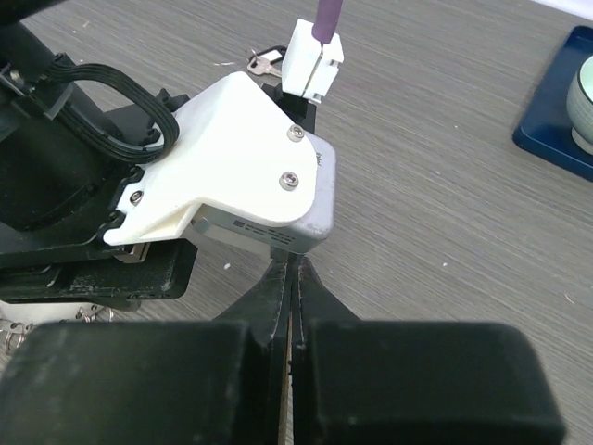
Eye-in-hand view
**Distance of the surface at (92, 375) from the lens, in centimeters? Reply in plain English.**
The surface at (92, 375) is at a depth of 3.1 centimeters.

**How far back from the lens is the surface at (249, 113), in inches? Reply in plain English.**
The range from the camera to the surface at (249, 113) is 4.3 inches.

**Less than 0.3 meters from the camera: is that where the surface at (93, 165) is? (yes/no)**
yes

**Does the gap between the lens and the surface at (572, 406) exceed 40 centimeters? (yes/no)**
no

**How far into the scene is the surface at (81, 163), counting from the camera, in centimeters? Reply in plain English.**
Measured from the camera, the surface at (81, 163) is 12.6 centimeters away.

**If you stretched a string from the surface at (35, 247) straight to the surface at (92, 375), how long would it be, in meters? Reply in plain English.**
Measured in 3D, the distance from the surface at (35, 247) to the surface at (92, 375) is 0.123 meters.

